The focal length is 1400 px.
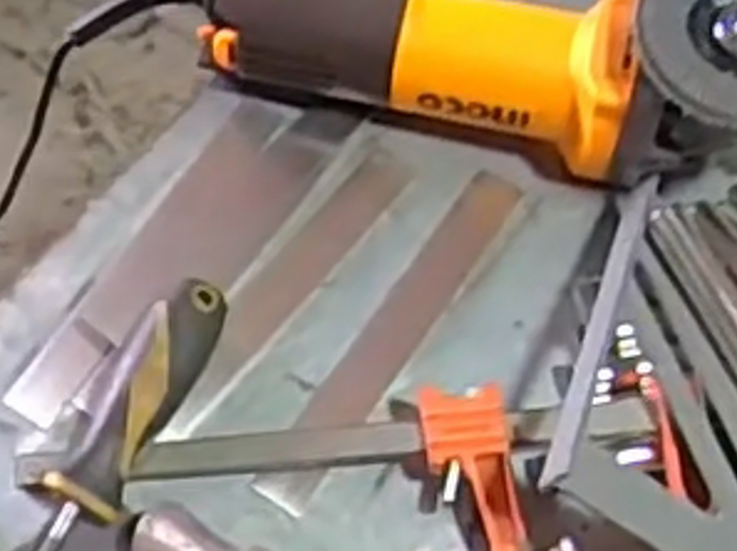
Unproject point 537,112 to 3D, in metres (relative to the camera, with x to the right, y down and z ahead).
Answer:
(0.076, -0.073, 0.656)

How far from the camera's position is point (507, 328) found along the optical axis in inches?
25.68

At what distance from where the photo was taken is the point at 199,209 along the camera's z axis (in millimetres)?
667

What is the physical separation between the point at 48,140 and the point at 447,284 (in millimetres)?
1170

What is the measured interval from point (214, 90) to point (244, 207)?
0.230ft

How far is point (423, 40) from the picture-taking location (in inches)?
25.62

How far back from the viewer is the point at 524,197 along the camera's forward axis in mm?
682

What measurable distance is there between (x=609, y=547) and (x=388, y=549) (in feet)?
0.306

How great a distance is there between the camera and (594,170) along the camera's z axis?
2.208ft

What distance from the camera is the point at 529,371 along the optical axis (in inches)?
25.38

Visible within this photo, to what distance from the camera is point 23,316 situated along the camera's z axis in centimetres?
63.4

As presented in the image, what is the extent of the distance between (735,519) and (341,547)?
16.2 centimetres

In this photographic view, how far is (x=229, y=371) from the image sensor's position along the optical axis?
63.2 centimetres

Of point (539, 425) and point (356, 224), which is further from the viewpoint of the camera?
point (356, 224)

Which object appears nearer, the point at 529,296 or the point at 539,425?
the point at 539,425

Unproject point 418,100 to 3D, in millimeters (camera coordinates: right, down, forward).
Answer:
(22, -80, 662)

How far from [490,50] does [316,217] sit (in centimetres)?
11.0

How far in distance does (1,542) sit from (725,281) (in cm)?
33.7

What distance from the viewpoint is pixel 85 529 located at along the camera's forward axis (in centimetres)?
57.9

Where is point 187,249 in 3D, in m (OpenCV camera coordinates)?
(-0.085, -0.012, 0.656)
